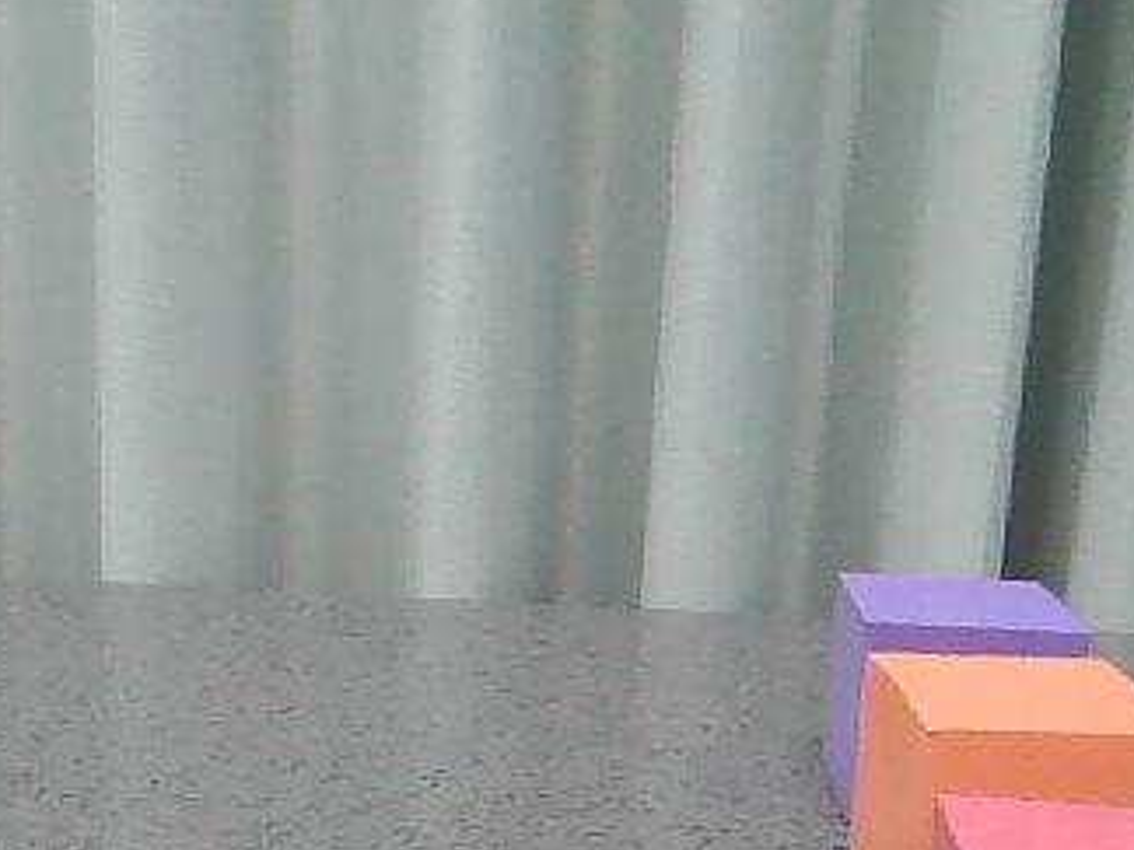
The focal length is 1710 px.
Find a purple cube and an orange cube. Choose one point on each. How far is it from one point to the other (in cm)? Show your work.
Purple cube: pixel (883, 610), depth ≈ 47.4 cm
Orange cube: pixel (1009, 725), depth ≈ 37.2 cm
Difference across the image ≈ 2.6 cm
Depth difference = 47.4 - 37.2 = 10.2 cm
Distance = sqrt(difference across the image^2 + depth difference^2) = sqrt(2.6^2 + 10.2^2) = 10.5 cm
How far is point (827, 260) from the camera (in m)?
0.688
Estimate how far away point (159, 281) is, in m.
0.687
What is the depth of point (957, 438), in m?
0.687
